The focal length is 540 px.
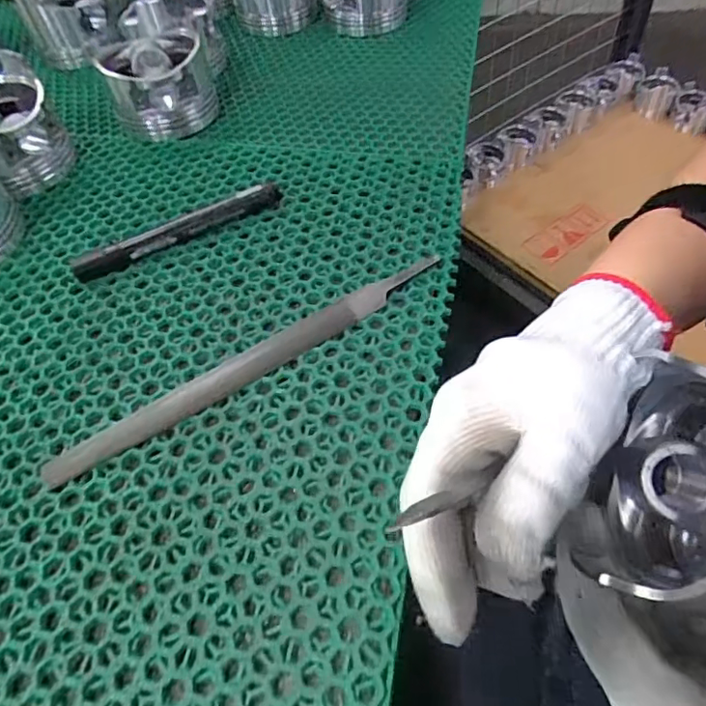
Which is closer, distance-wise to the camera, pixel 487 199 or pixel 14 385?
pixel 14 385

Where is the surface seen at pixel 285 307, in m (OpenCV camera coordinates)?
(-0.041, -0.028, 0.329)

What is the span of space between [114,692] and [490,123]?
3.524ft

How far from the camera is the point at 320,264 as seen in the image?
345 millimetres

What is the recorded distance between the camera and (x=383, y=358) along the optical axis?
0.303 meters

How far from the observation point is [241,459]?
27.8 centimetres

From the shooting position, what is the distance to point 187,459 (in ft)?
0.922

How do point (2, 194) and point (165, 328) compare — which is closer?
point (165, 328)

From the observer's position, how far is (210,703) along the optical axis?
0.224m

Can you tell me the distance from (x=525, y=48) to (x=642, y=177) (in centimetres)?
35.7

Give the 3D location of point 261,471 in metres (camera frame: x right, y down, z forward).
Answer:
(-0.045, 0.058, 0.273)

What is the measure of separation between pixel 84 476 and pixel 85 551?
0.122 feet

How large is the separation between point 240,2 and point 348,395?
45.9cm

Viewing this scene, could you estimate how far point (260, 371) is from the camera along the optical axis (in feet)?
0.993

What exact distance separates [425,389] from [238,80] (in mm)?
369

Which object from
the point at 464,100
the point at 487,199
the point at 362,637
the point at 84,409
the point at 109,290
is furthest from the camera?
the point at 487,199

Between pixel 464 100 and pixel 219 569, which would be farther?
pixel 464 100

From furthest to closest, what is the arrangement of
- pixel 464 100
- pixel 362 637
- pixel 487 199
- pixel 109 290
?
pixel 487 199
pixel 464 100
pixel 109 290
pixel 362 637

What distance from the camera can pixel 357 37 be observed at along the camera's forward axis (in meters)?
0.513

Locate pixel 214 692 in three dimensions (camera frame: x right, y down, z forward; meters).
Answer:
(-0.054, 0.133, 0.226)

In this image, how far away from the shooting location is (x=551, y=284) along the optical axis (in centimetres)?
96.0

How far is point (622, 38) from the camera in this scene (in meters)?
1.093

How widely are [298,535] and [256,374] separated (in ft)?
0.296
